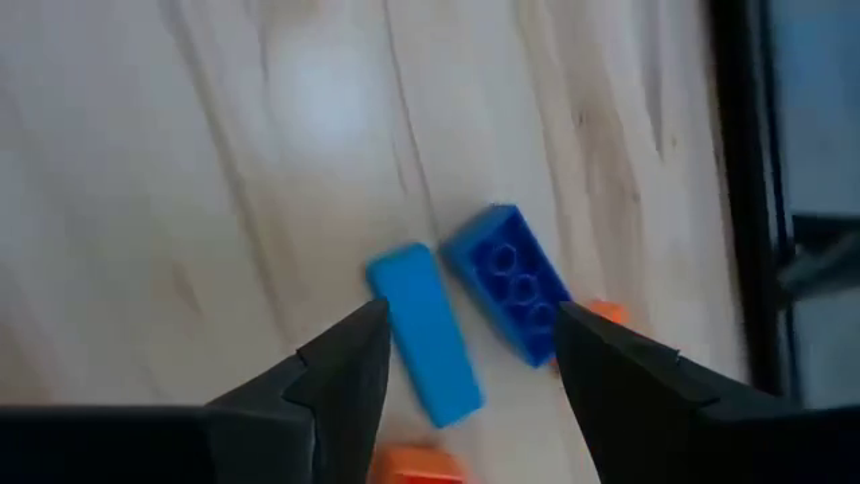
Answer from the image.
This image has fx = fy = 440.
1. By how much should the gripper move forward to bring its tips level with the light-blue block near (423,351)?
Approximately 5.3 centimeters.
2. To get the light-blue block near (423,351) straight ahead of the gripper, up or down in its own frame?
You'd move down.
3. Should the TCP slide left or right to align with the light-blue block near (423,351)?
It's left for the light-blue block near (423,351).
